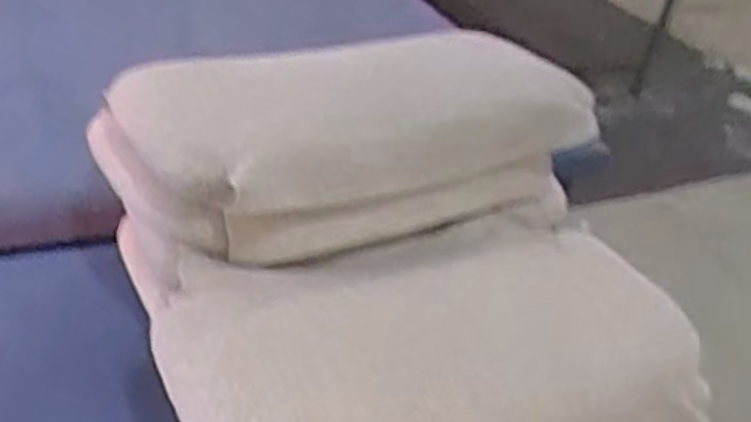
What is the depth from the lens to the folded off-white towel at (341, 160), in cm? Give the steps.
Edge pixels: (107, 175), (598, 122)
Real span across the line of sight ~ 45.5 cm
Span in pixels = sqrt((598 - 107)**2 + (175 - 122)**2) = 494 px
Focal length ~ 840 px
Depth = focal length * real span / span in pixels = 840 * 45.5 / 494 = 77.4 cm
